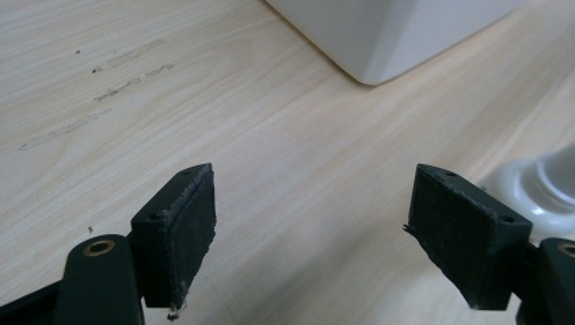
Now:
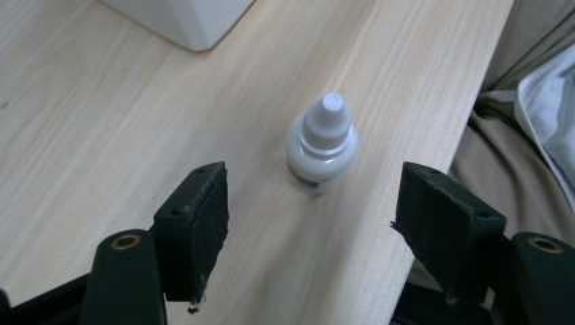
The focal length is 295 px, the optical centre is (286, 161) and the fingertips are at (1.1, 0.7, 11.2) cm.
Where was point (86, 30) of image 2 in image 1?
[263, 35]
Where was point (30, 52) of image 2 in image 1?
[210, 35]
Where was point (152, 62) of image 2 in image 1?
[314, 79]
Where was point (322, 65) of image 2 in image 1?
[480, 137]
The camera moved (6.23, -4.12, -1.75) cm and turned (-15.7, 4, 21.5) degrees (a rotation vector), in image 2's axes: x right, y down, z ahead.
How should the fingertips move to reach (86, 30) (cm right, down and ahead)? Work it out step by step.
Same point in image 1: (263, 35)
Lens distortion: small
Corrected for the turn = (263, 35) rotated by (15.7, -4, -21.5) degrees = (167, -51)
Disparity in x = 167 − 86 = 81 px
Pixels from centre = 167 − 286 = -119 px
Depth = (focal length × move right − pixels from centre × move ahead) ÷ disparity = (295 × 6.23 − (-119) × (-1.75)) ÷ 81 = (1837.85 − 208.25) ÷ 81 = 1629.6 ÷ 81 = 20.1 cm
Right of the camera ≈ -13.8 cm
Down from the camera ≈ -9.1 cm
From the fingertips = (right, down, depth) − fingertips = (-13.8, -9.1, 20.1) − (1.1, 0.7, 11.2) = (-14.9, -9.8, 8.9) cm
Is that point where the fingertips would close? no
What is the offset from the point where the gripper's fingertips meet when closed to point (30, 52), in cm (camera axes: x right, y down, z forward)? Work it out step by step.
Same point in image 1: (210, 35)
Lens distortion: small
Corrected for the turn = (210, 35) rotated by (15.7, -4, -21.5) degrees = (107, -28)
Disparity in y = -28 − 52 = -80 px
Pixels from centre = -28 − 161 = -189 px
Depth = (focal length × move down − pixels from centre × move ahead) ÷ disparity = (295 × (-4.12) − (-189) × (-1.75)) ÷ (-80) = (-1215.4 − 330.75) ÷ (-80) = -1546.15 ÷ (-80) = 19.3 cm
Right of the camera ≈ -16.9 cm
Down from the camera ≈ -7.3 cm
From the fingertips = (right, down, depth) − fingertips = (-16.9, -7.3, 19.3) − (1.1, 0.7, 11.2) = (-18.0, -8.0, 8.1) cm
Is that point where the fingertips would close? no
